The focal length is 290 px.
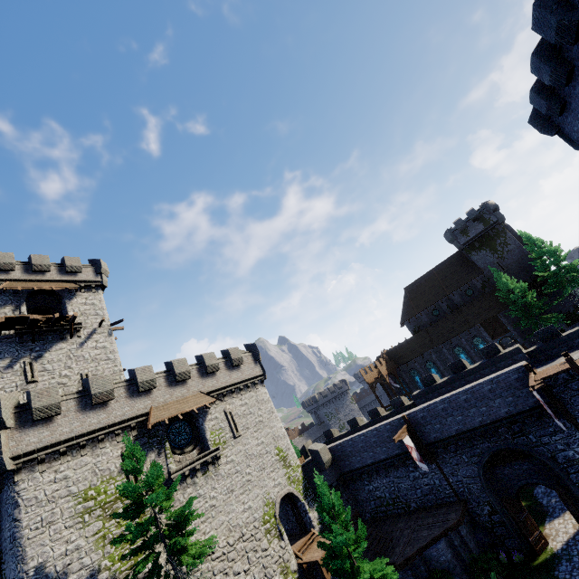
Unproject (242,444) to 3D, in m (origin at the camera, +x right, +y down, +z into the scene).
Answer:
(-4.10, 13.41, 25.02)

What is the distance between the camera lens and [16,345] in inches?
924

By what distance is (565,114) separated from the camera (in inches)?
611

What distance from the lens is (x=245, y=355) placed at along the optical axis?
101ft

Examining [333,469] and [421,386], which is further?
[421,386]

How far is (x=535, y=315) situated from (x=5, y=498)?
52641 mm

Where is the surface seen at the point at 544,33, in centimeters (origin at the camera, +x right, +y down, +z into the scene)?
(996, -1003, 1132)

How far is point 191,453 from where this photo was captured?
877 inches

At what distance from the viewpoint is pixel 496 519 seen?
21.2 meters

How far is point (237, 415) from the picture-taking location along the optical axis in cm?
2638

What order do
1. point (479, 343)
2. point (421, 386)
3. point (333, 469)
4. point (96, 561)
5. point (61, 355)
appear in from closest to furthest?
point (96, 561) → point (61, 355) → point (333, 469) → point (479, 343) → point (421, 386)

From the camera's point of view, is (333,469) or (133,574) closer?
(133,574)

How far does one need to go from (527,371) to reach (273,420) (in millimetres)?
21193

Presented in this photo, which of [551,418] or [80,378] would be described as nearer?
[551,418]

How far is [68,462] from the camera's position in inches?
680

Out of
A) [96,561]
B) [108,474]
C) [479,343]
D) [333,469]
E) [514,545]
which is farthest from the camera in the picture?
[479,343]

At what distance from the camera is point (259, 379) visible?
30141mm

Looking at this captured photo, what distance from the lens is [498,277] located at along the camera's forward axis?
3803cm

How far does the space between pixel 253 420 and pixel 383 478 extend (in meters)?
12.9

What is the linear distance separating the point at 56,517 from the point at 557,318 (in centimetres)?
5000

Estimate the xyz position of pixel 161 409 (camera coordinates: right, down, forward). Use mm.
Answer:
(-9659, 9045, 21844)

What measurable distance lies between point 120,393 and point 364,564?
18940mm

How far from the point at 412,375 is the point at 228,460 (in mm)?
35910
